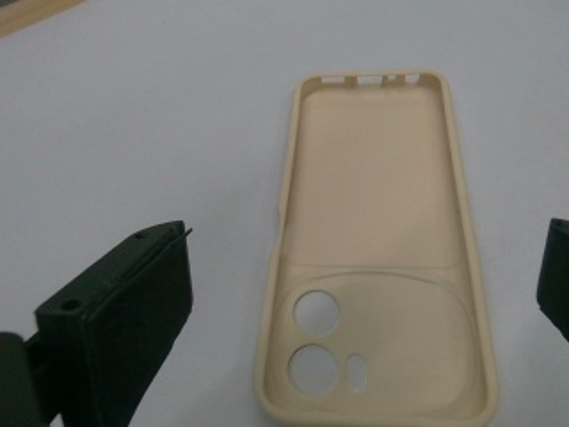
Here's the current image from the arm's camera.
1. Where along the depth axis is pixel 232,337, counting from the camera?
roughly 15.3 cm
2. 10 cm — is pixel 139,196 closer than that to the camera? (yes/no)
no
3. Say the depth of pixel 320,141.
roughly 19.8 cm
